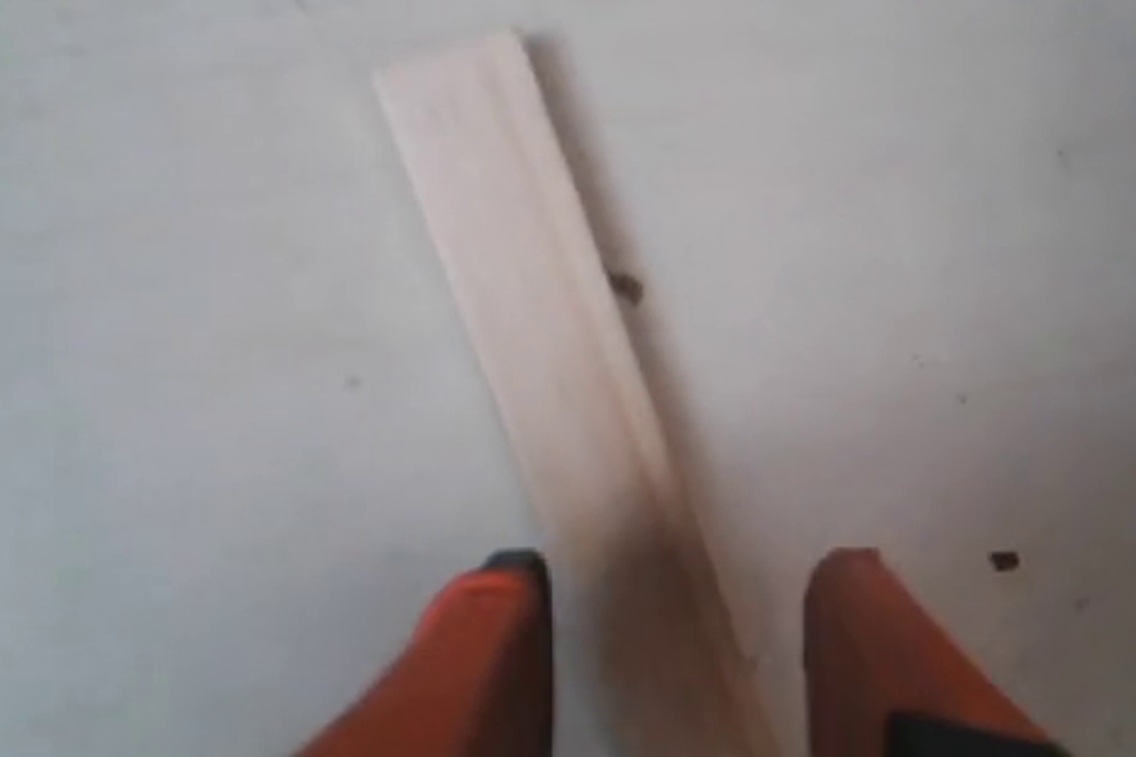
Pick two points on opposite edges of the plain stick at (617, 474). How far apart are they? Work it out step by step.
Actual size ≈ 1.8 cm
Opposite edges: (533, 506), (671, 455)
Size in pixels = √((671 - 533)² + (506 - 455)²) = 147 px
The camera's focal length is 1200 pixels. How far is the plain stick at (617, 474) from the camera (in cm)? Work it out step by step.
Depth = focal length × actual size / size in pixels = 1200 × 1.8 / 147 = 14.7 cm
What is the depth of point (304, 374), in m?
0.144
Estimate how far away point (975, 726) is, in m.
0.084
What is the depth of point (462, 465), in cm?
14.8
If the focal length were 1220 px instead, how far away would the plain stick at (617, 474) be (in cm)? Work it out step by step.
Depth = focal length × actual size / size in pixels = 1220 × 1.8 / 147 = 14.9 cm
